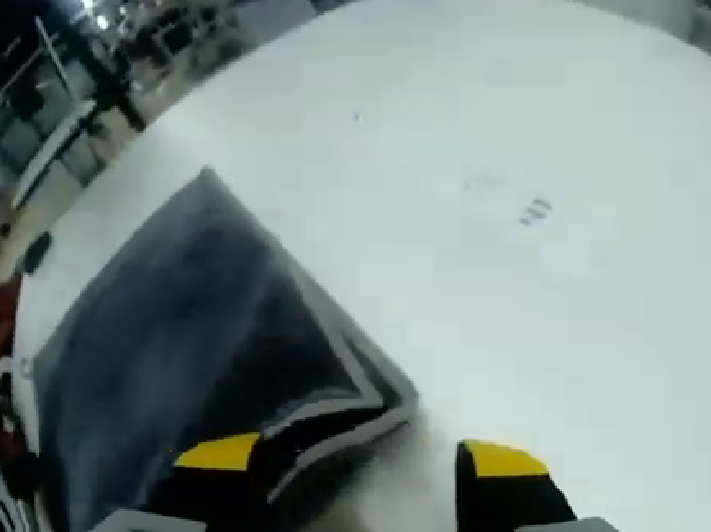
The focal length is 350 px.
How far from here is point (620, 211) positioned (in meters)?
0.184

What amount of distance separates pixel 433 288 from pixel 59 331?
417 mm

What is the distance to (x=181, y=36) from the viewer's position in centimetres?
300.0

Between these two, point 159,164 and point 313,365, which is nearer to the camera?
point 313,365

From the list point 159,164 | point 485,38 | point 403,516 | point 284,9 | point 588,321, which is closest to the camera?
point 403,516

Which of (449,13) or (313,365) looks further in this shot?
(449,13)

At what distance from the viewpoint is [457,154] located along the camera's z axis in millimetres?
255

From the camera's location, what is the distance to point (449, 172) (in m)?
0.247

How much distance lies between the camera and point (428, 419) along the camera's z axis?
159 mm

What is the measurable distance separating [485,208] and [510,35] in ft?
1.115

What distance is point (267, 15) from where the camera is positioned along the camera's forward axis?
6.289ft

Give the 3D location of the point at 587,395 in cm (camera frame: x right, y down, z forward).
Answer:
(11.7, 6.3, 13.8)

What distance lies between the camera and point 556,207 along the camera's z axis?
0.202 meters

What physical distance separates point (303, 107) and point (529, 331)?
34.1 cm

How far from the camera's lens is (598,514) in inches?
4.01

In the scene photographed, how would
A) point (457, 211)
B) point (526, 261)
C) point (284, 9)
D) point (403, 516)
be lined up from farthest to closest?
point (284, 9) > point (457, 211) > point (526, 261) > point (403, 516)

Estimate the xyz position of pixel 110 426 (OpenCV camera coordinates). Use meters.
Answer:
(-0.189, 0.121, 0.198)

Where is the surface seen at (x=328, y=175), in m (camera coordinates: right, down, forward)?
(-0.022, -0.076, 0.285)

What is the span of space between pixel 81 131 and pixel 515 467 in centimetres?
81.7

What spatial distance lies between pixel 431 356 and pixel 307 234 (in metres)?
0.128

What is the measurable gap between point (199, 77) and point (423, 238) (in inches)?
145.48

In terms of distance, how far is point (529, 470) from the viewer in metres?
0.076

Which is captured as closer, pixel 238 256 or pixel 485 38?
pixel 238 256
